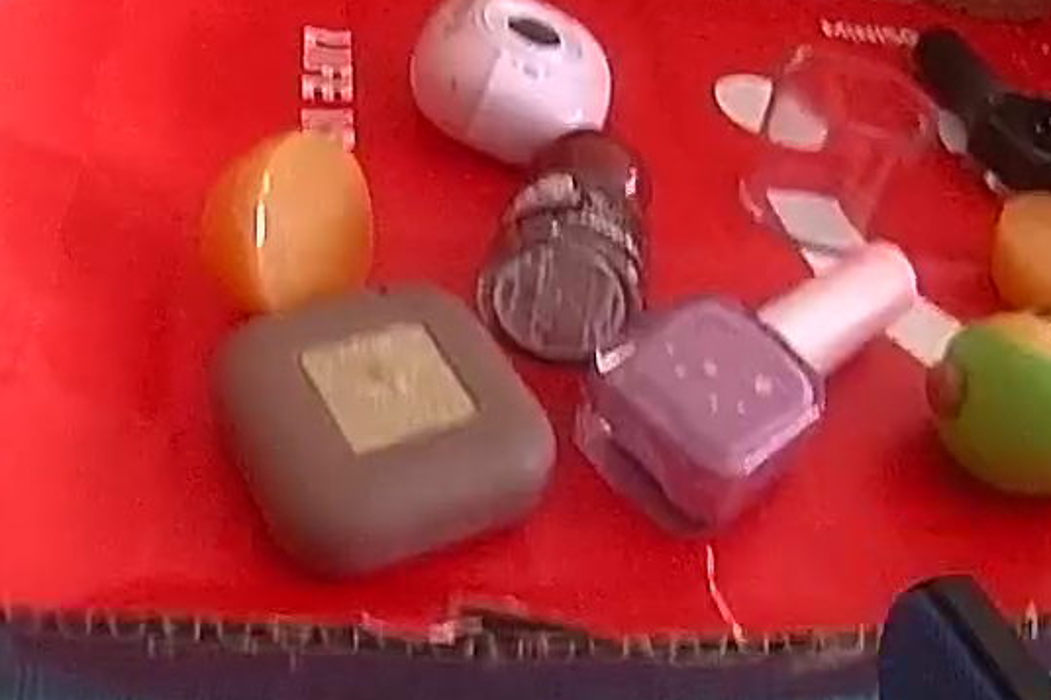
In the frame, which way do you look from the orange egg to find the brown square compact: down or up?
down
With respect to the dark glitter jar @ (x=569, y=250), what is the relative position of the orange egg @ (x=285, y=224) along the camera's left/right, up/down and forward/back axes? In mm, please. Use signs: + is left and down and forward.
50, -4, -2
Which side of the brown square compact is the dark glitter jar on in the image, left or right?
right
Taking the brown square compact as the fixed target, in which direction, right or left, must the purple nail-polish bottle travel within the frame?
left
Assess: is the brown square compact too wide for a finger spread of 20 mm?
Yes
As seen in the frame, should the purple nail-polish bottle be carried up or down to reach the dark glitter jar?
up
